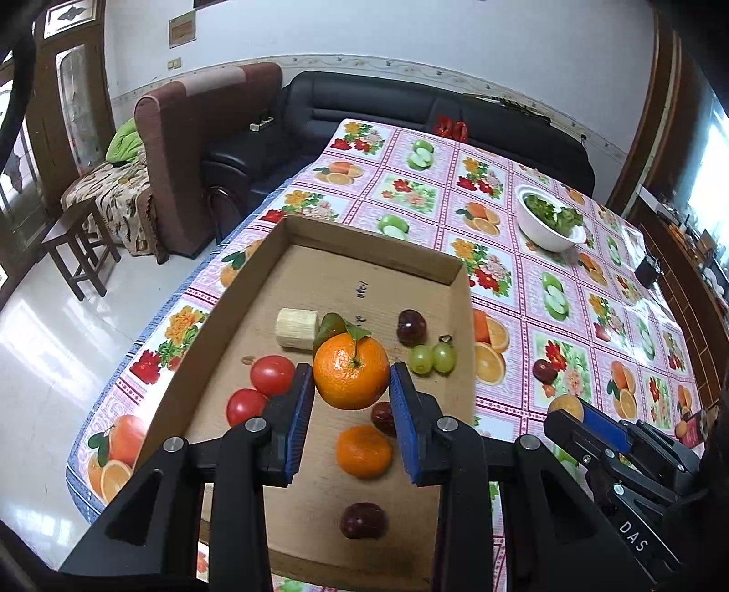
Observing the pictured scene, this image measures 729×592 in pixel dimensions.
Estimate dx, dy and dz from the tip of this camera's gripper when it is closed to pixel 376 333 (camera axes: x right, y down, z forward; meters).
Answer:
(0.023, -0.004, 0.120)

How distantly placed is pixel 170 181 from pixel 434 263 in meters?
1.216

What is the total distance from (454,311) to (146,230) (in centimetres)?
154.9

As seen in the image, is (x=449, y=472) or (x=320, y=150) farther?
(x=320, y=150)

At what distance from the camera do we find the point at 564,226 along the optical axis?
0.356 metres

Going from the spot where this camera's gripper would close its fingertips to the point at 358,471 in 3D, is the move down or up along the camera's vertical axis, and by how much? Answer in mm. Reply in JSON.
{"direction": "down", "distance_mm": 72}

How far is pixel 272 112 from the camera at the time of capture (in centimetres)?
133.9

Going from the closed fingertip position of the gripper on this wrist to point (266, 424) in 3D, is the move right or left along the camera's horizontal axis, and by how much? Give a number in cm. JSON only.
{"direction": "left", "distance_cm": 2.5}

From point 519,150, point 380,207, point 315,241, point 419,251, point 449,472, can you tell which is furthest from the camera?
point 519,150

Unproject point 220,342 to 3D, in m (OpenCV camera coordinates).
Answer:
(-0.109, 0.036, 0.215)

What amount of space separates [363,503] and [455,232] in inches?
13.77

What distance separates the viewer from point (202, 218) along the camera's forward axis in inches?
50.49

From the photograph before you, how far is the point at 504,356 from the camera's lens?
0.250m

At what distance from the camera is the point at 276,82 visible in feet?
4.288

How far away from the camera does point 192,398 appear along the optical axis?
0.181 meters

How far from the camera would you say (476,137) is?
3.748 feet

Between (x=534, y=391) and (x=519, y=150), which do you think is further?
(x=519, y=150)

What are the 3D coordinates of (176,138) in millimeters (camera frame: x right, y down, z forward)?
(-738, -679, 875)

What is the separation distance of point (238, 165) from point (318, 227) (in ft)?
3.390

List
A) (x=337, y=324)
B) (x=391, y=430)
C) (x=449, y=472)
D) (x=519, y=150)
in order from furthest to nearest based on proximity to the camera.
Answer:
(x=519, y=150)
(x=337, y=324)
(x=391, y=430)
(x=449, y=472)

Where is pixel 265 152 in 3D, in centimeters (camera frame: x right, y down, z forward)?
(-39.8, -68.4, 115.0)

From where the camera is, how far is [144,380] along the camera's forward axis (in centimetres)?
18.9

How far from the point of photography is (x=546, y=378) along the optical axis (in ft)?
0.737

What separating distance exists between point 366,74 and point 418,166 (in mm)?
1351

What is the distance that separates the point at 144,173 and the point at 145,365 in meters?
1.709

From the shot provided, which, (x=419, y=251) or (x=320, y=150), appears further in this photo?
(x=320, y=150)

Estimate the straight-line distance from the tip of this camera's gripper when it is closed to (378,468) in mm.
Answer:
76
